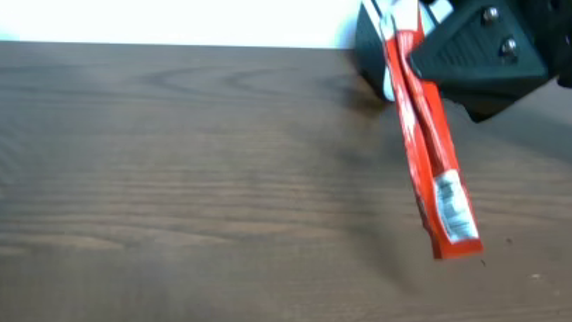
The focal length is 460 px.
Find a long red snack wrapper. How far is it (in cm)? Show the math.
Position in the image: (440, 191)
Edge pixels: (401, 125), (444, 114)
Apparent span = √((444 − 401)² + (125 − 114)²) = 44 px
True span ≈ 2.2 cm
Depth = focal length × true span ÷ apparent span = 460 × 2.2 ÷ 44 = 23.0 cm
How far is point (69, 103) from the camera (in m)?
0.446
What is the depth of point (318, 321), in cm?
28.3
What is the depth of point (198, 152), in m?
0.404
